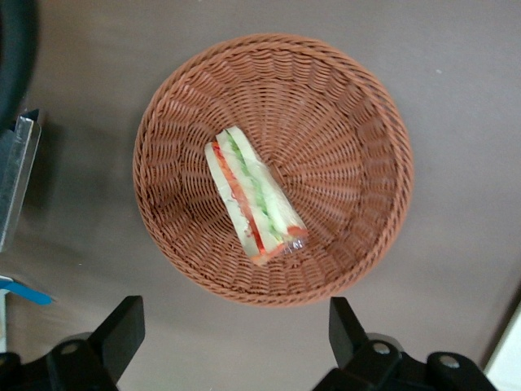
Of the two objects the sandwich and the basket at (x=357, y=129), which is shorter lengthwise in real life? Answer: The sandwich.
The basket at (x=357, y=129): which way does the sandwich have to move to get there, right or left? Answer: Right.
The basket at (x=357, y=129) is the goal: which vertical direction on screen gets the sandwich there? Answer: Up.
